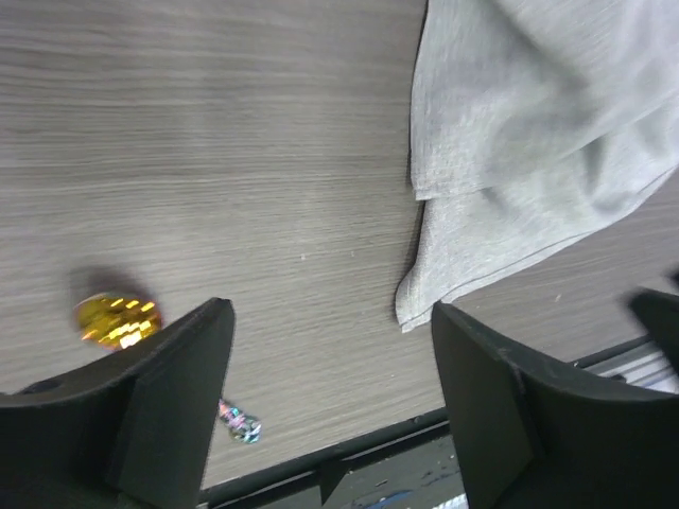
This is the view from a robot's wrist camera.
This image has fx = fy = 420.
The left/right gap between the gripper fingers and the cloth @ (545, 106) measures 6 in to the right.
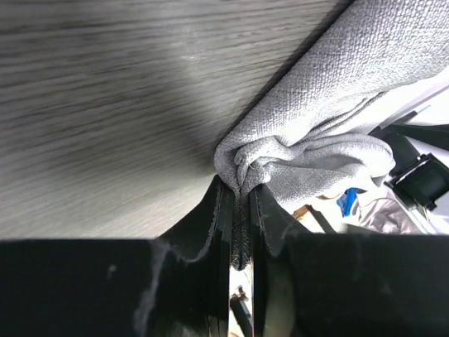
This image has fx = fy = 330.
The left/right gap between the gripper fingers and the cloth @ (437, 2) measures 2 in to the right.
